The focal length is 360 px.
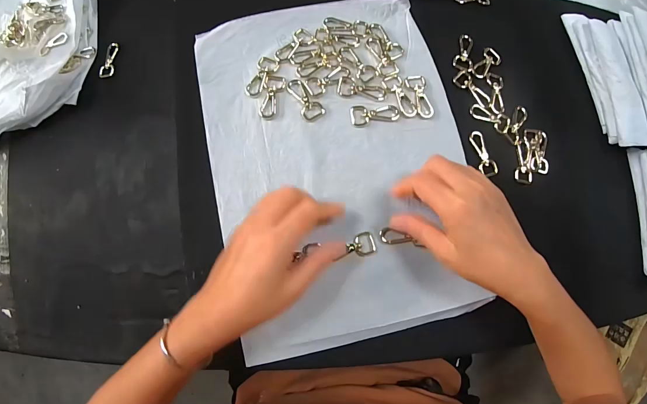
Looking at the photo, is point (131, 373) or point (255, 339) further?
point (255, 339)

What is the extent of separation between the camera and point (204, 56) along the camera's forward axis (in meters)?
0.359

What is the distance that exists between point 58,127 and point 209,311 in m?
0.315

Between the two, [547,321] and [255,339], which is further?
[255,339]

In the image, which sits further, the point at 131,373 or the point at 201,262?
the point at 201,262

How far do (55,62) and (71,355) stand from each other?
378 millimetres

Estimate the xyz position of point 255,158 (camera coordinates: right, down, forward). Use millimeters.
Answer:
(-66, -44, 351)

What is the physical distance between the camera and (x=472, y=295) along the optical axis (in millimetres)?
332

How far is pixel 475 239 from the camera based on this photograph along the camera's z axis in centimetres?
26.3

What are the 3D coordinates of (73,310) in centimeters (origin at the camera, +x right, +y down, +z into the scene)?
(-29.2, 12.0, 33.4)

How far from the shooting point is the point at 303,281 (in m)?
0.289

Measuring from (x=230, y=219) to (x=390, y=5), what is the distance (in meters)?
0.297

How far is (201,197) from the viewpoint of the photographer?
1.135ft

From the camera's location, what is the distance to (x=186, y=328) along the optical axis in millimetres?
270

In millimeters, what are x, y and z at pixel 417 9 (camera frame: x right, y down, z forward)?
(111, -220, 358)

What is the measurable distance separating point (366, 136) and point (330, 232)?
101 mm

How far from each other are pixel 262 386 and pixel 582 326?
0.378 metres

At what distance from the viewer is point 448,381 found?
0.400 m

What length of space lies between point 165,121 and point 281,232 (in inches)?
7.76

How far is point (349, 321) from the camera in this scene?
32.9cm

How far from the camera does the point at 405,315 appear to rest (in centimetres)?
32.9
